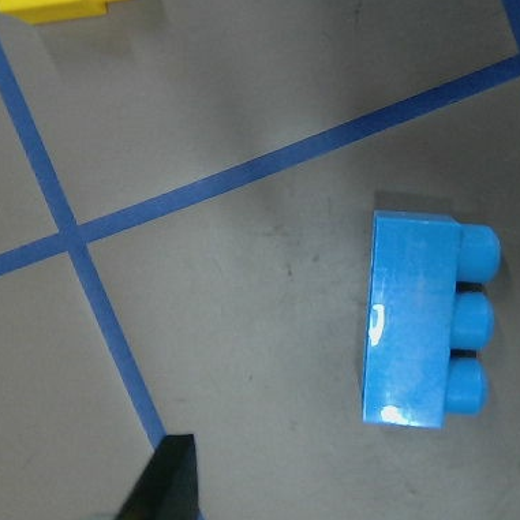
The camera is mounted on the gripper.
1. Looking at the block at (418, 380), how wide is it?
Approximately 5.8 cm
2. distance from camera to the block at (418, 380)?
Approximately 28.7 cm
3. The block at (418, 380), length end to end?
Approximately 9.7 cm
